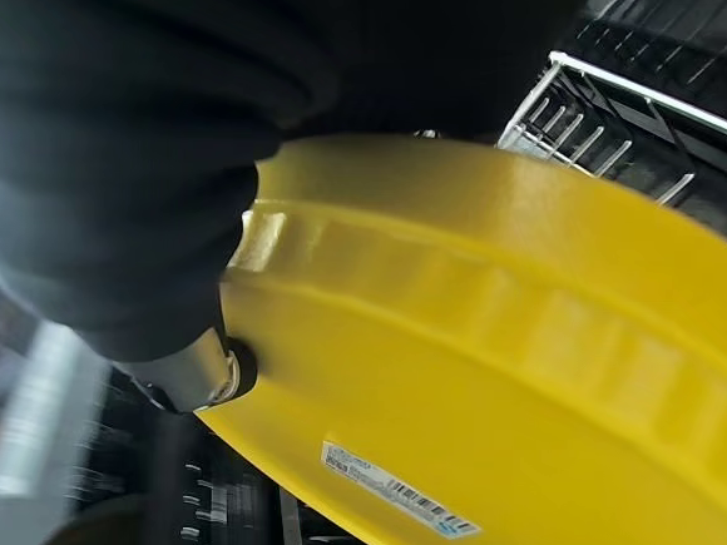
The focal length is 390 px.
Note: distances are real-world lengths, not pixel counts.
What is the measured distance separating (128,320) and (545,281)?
0.072 meters

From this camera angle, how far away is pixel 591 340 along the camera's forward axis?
6.9 centimetres

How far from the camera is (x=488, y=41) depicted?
0.232ft

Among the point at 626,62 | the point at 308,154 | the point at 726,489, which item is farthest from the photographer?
the point at 626,62

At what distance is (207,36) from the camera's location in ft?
0.153

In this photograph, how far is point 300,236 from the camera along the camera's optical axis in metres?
0.085

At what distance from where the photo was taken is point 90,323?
62 mm

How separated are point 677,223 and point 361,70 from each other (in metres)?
0.063

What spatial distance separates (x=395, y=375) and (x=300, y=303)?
29mm

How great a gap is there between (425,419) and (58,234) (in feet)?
0.294

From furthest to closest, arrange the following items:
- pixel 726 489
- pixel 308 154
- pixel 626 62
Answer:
pixel 626 62
pixel 308 154
pixel 726 489

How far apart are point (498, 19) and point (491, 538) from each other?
15.3cm

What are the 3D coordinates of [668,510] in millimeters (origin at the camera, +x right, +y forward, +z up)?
(61, 82, -48)

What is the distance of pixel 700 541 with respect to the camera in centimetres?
8.5

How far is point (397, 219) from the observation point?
0.077 metres

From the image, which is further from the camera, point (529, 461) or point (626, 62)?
point (626, 62)

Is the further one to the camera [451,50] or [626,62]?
[626,62]

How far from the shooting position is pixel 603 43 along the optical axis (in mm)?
238

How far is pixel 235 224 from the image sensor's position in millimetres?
71

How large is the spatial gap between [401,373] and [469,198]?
0.041 metres

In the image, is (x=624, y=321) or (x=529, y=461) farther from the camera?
(x=529, y=461)

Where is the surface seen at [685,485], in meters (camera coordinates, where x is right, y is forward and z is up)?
(0.054, 0.068, -0.036)

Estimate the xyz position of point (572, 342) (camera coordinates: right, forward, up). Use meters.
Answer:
(0.035, 0.069, -0.012)
